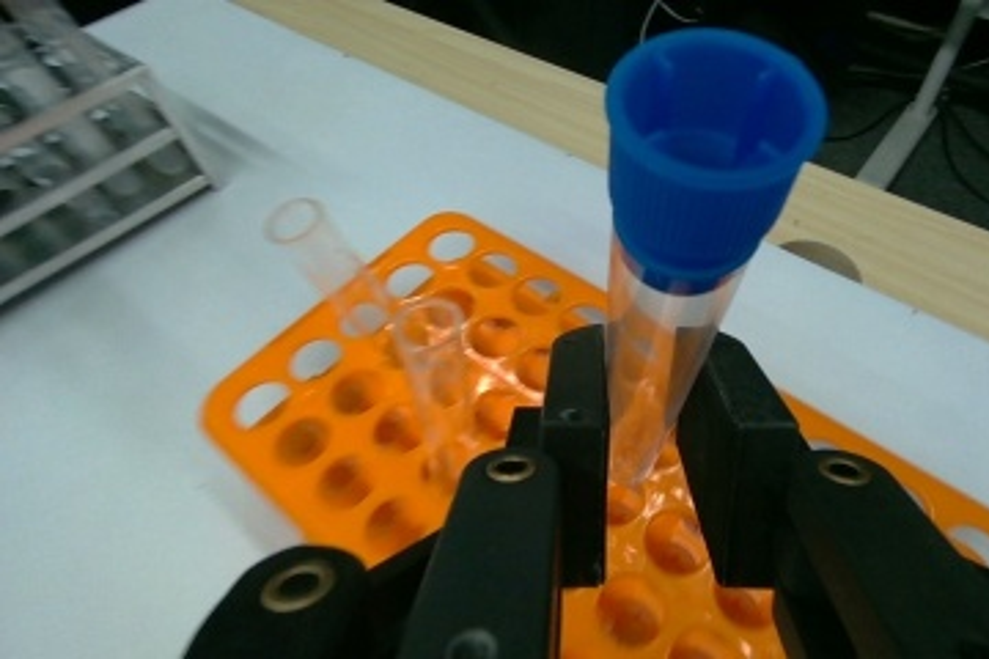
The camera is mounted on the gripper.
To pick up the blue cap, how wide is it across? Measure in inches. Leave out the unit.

0.6

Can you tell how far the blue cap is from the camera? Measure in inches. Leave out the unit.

2.0

